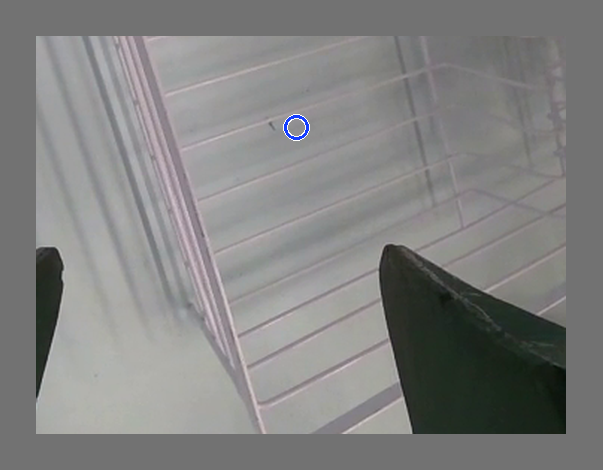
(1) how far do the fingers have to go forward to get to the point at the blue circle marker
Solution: around 0.174 metres
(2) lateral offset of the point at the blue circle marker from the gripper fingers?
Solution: right 0.046 metres
